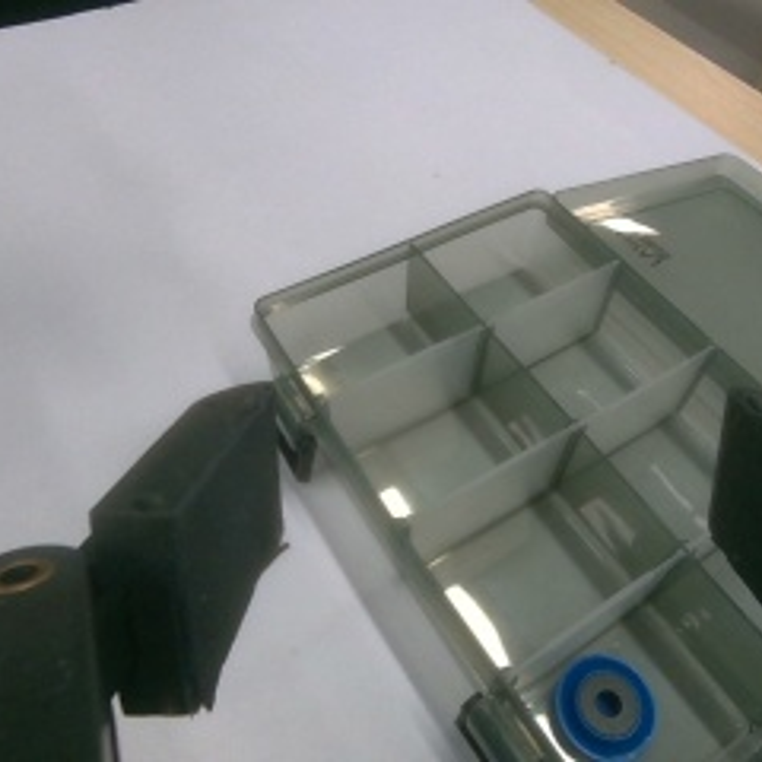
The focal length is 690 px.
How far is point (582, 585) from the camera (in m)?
0.225
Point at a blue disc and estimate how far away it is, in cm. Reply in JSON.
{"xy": [604, 706], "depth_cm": 19.9}
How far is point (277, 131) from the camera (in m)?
0.362
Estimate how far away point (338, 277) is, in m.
0.247
